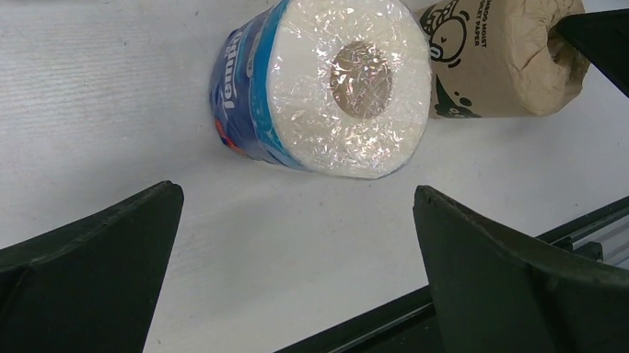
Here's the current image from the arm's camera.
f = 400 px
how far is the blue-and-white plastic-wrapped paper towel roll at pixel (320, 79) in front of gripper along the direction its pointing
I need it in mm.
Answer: 68
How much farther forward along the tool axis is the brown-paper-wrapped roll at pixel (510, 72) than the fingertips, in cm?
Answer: 12.7
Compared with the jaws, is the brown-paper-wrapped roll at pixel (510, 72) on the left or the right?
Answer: right
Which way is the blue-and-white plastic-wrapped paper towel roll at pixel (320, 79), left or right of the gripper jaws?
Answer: right
